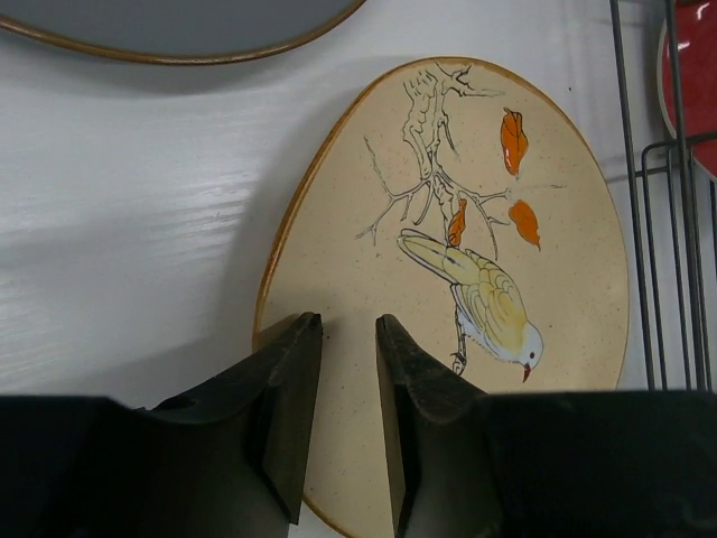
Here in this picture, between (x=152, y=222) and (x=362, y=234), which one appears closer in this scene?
(x=152, y=222)

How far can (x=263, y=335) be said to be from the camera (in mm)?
142

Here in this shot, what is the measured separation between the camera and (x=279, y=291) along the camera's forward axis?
0.144 m

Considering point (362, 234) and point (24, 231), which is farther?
point (362, 234)

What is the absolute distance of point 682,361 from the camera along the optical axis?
0.311 metres

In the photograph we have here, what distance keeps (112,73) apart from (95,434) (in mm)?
132

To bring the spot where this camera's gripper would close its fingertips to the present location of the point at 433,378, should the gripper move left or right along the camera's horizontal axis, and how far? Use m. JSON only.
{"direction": "right", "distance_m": 0.021}

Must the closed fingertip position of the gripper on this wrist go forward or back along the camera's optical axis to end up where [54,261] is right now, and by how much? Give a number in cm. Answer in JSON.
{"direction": "back", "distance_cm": 2.7}

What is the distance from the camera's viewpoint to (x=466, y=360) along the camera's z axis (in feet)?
0.621

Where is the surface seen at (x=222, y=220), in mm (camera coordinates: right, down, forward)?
(-47, -18, 146)

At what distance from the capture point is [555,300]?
0.711 ft

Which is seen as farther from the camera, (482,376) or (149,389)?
(482,376)

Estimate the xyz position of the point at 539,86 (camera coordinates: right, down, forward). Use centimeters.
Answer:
(9.4, -9.9, 22.9)

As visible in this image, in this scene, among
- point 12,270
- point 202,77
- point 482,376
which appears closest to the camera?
point 12,270

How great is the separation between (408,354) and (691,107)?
0.278 metres

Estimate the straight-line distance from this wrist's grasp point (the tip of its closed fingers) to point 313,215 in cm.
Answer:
3.8

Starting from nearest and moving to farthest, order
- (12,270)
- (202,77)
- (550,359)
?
(12,270)
(202,77)
(550,359)

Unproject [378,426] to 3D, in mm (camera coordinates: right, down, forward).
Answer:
(6, 56, 162)

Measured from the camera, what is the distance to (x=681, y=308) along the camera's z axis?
0.306 m

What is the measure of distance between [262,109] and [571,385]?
19.2cm

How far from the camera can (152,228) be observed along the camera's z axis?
13.5 cm

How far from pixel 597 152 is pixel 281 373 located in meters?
0.244

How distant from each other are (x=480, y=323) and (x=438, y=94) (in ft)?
0.316

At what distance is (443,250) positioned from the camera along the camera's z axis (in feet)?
0.593

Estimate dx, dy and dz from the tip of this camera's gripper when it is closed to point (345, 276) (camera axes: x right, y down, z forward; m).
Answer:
(0.000, -0.016, 0.006)

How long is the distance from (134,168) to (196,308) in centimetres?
4.7

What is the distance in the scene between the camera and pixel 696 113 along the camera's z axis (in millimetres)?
265
